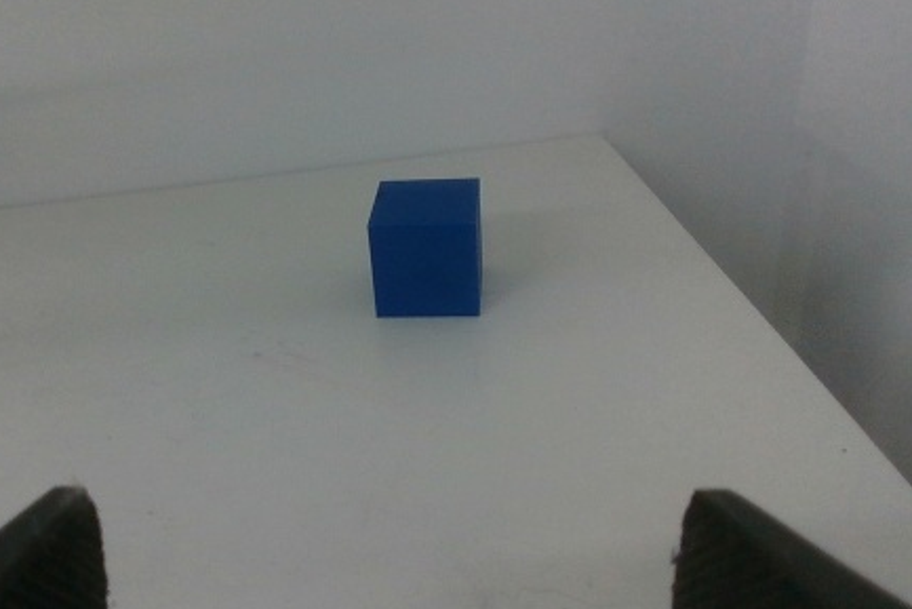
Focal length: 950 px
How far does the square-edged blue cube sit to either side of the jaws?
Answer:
Right 0.032 meters
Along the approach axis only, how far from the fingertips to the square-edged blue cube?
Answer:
~0.313 meters
